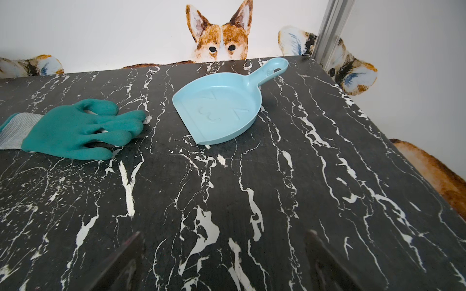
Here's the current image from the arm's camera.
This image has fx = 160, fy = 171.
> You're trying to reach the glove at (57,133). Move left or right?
Left.
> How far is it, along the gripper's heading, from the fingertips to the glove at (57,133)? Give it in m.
About 0.148m.
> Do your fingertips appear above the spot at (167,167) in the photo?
No.
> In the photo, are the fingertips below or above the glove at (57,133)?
Below.
